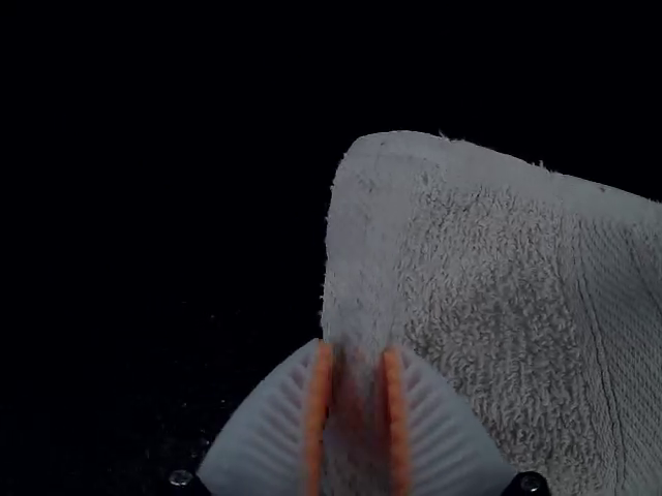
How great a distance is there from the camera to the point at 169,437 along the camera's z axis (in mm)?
172

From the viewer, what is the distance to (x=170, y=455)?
170 mm
